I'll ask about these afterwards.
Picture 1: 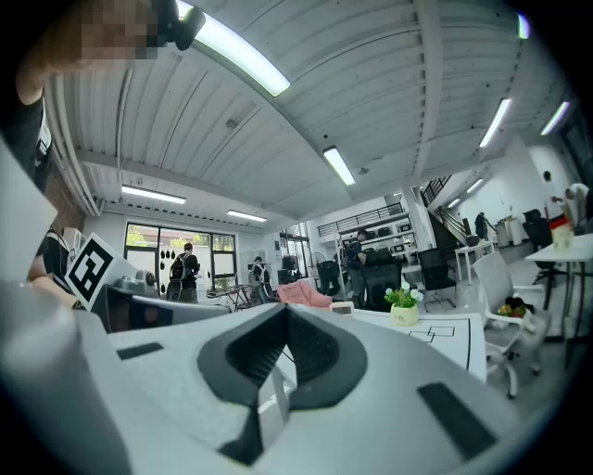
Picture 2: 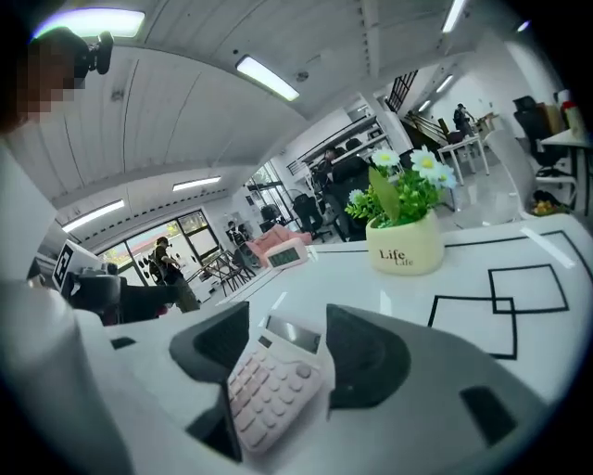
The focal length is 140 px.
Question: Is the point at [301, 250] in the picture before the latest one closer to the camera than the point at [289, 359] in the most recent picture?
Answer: no

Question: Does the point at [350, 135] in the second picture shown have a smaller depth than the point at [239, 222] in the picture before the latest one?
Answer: yes

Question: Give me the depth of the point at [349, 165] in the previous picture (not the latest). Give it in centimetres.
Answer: roughly 254 cm

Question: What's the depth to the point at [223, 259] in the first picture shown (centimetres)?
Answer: roughly 459 cm

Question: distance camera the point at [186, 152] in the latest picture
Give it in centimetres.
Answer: roughly 204 cm

